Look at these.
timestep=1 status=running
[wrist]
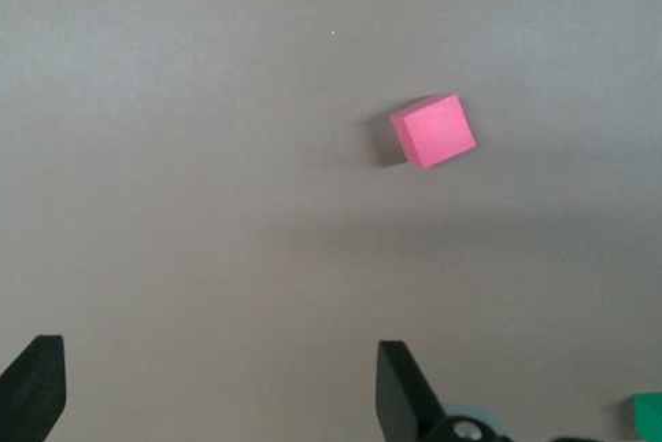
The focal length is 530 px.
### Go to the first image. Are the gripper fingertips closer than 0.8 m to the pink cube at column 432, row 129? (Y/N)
Y

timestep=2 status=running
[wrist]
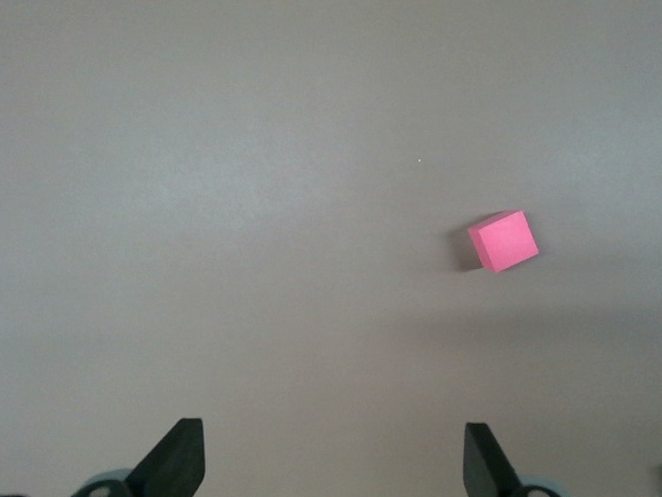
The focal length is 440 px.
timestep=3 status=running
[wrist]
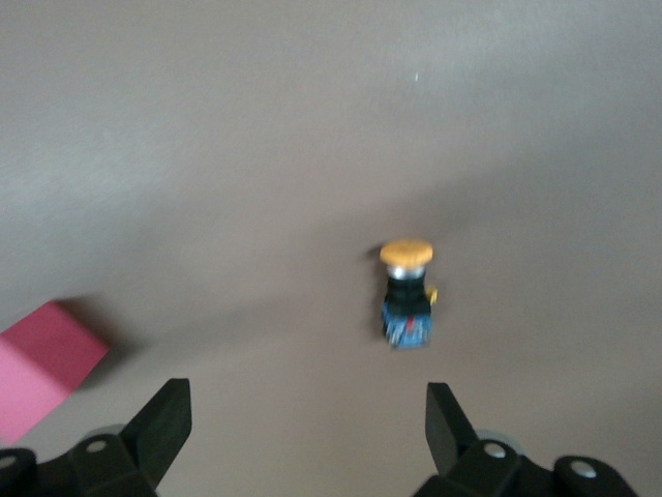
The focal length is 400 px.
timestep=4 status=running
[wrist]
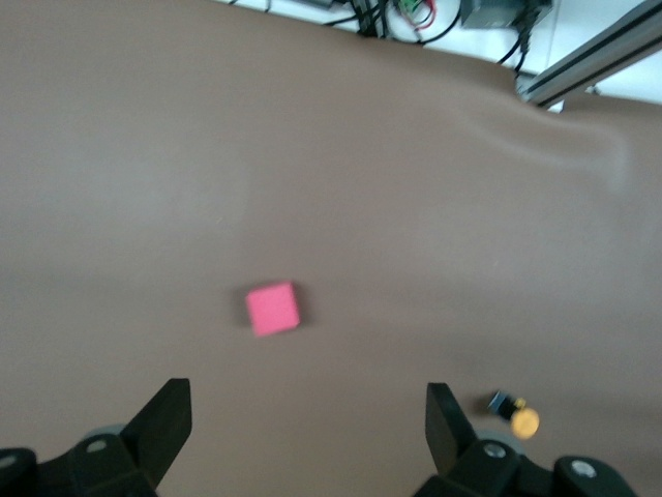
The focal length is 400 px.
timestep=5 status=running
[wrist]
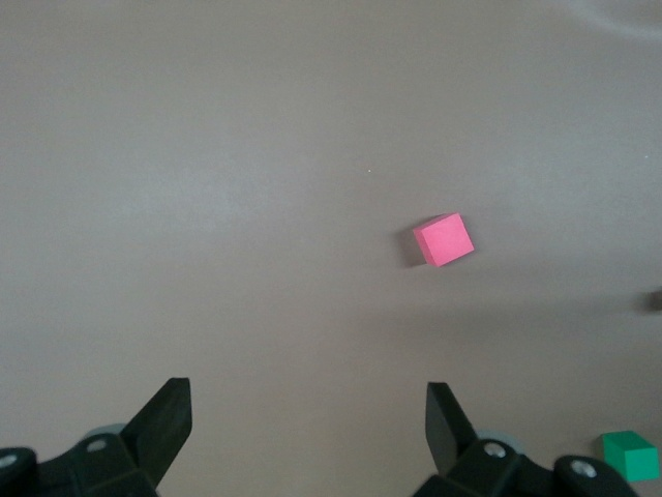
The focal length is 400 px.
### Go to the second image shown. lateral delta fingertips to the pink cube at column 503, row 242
Probably 0.185 m right.

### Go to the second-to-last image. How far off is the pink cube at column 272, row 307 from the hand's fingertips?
0.393 m in a straight line.

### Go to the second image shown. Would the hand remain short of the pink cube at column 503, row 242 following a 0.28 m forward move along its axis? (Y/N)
Y

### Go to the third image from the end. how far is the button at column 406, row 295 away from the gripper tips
Something like 0.157 m.

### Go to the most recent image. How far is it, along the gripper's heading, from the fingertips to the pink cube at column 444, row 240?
Approximately 0.413 m.

